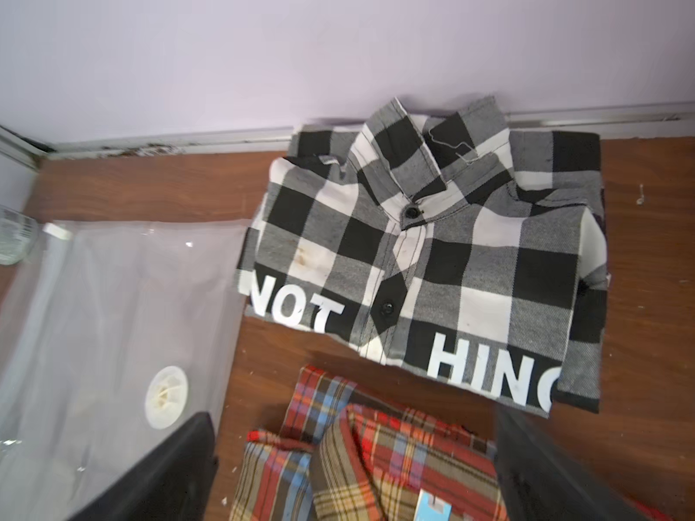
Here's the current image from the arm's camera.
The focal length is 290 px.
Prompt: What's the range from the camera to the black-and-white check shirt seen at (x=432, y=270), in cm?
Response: Roughly 26.7 centimetres.

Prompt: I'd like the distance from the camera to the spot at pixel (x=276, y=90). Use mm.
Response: It's roughly 294 millimetres from the lens.

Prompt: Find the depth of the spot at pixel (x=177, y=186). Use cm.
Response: About 41.3 centimetres.

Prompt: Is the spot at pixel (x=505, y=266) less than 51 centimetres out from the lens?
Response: yes

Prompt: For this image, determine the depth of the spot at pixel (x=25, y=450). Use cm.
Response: That's 28.9 centimetres.

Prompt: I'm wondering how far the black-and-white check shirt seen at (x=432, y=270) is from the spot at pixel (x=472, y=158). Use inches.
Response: Best guess: 4.2 inches.

